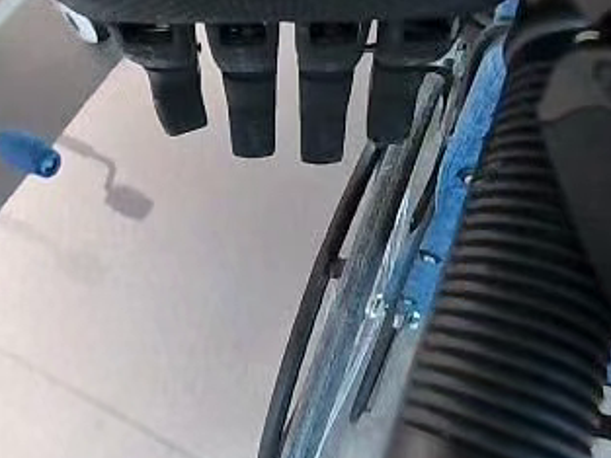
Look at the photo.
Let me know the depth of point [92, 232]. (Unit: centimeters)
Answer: The camera is 86.1 centimeters from point [92, 232].
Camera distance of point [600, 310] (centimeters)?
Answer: Close to 7.9 centimeters.
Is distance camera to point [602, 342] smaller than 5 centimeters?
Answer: No.
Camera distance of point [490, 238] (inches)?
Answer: Approximately 3.3 inches.
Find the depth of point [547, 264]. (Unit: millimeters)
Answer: About 79 millimeters.
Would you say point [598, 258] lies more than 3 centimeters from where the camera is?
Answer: Yes.
